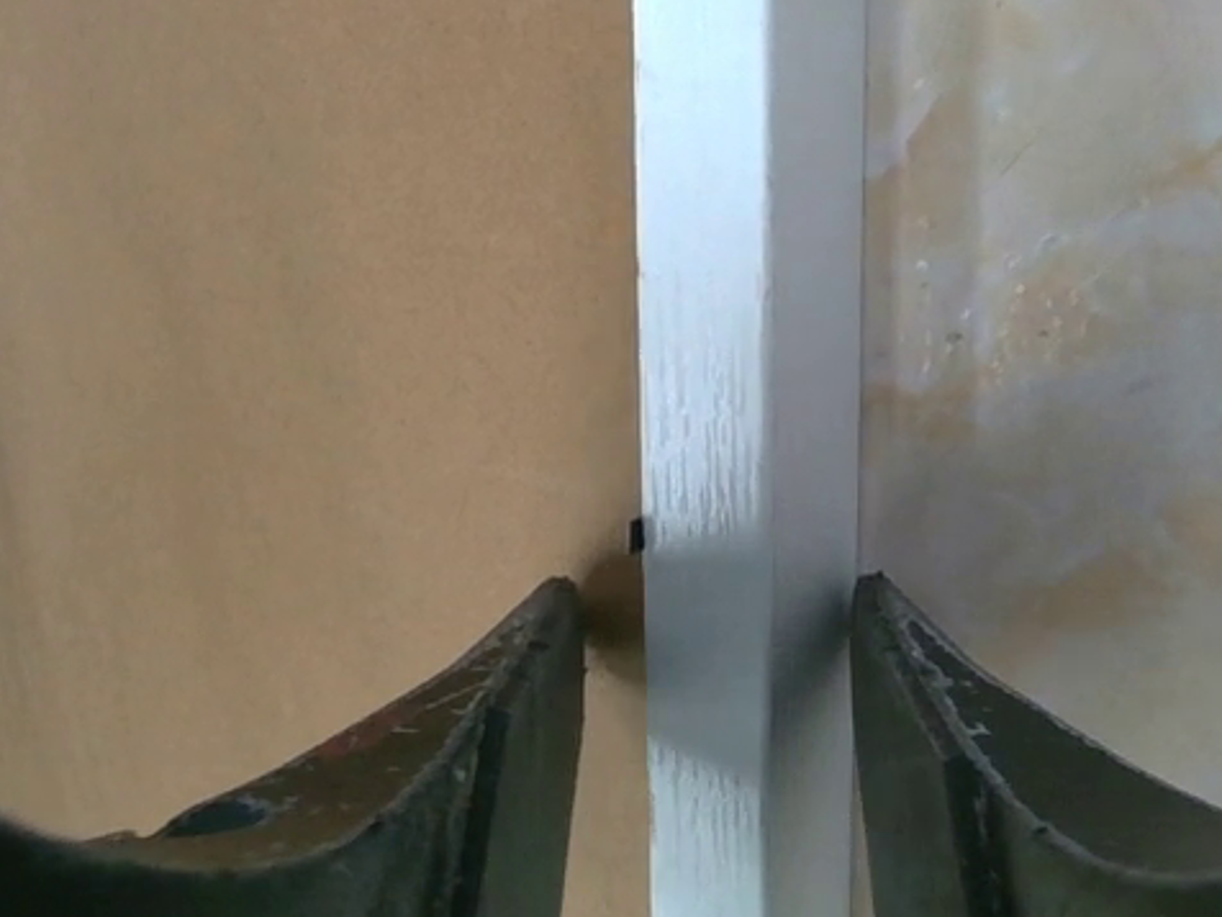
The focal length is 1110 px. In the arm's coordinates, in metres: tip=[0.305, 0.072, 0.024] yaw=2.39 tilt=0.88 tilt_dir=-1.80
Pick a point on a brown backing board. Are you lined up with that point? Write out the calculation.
Brown backing board: pixel (147, 101)
Where the gripper would land if lowered straight down: (721, 602)
Gap right in the image: about -0.127 m
Gap up in the image: about 0.076 m
Image right, in the arm's axes = (cos(yaw), sin(yaw)) = (cos(2.39), sin(2.39)) = (-0.731, 0.683)
Image up, in the arm's axes = (-sin(yaw), cos(yaw)) = (-0.683, -0.731)
Move = gap right * image right + gap up * image up = -0.127 * (-0.731, 0.683) + 0.076 * (-0.683, -0.731) = (0.041, -0.142) m
Goal = tip + move = (0.305, 0.072) + (0.041, -0.142) = (0.346, -0.070) m
Length of the move = sqrt(0.041^2 + (-0.142)^2) = 0.148 m
Lined up (within 0.02 m)? 0.148 >= 0.02, so no
